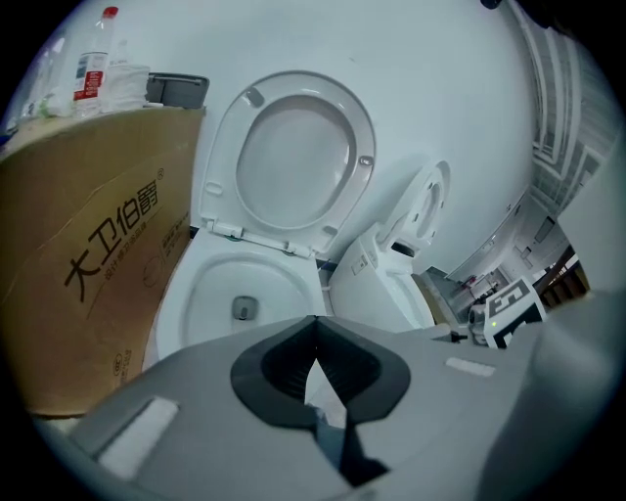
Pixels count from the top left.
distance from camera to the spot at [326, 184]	13.2 inches
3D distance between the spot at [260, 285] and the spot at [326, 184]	13.9 inches
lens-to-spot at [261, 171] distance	11.2 inches
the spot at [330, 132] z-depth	10.3 inches
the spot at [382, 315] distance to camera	22.4 inches
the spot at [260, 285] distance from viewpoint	17.5 inches
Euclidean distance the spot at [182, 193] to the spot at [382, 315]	37.9 inches
